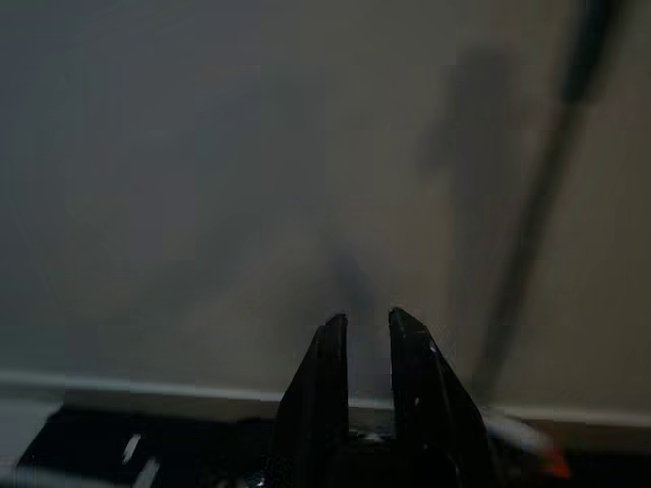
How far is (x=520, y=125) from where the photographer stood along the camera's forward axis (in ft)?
1.37

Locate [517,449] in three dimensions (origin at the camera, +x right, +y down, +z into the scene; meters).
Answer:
(0.330, 0.364, 0.713)

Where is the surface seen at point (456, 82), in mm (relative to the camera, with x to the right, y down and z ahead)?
(125, -157, 404)

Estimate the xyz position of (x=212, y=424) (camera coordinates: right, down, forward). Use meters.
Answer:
(-0.231, 0.360, 0.807)

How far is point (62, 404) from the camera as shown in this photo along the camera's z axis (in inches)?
34.55

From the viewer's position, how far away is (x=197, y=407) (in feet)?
2.75

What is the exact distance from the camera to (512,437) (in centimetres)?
71.4

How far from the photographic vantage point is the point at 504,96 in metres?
0.40

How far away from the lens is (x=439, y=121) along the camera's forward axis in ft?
1.41

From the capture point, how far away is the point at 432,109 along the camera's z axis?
1.392ft

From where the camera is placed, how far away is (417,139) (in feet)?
1.47

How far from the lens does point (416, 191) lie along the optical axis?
48.8cm
